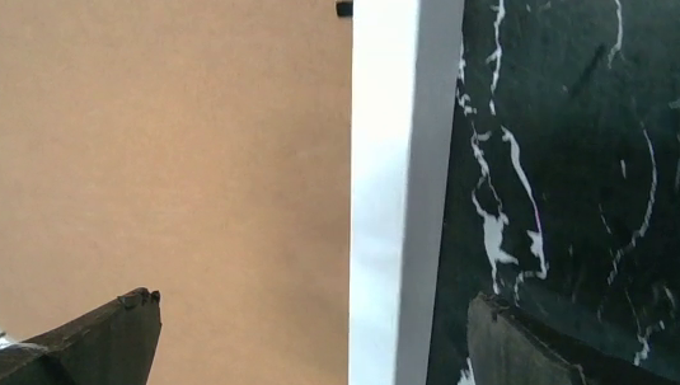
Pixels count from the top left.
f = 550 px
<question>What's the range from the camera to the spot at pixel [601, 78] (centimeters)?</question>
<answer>roughly 13 cm</answer>
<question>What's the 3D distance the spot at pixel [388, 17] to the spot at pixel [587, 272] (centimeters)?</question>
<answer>roughly 9 cm</answer>
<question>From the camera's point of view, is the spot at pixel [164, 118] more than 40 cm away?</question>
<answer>no</answer>
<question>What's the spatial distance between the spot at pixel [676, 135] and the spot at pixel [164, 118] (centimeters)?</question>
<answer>roughly 16 cm</answer>
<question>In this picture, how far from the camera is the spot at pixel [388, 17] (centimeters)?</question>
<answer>roughly 13 cm</answer>
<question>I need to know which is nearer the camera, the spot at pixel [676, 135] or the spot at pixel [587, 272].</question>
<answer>the spot at pixel [676, 135]</answer>
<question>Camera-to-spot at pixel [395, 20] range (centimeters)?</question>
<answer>roughly 13 cm</answer>
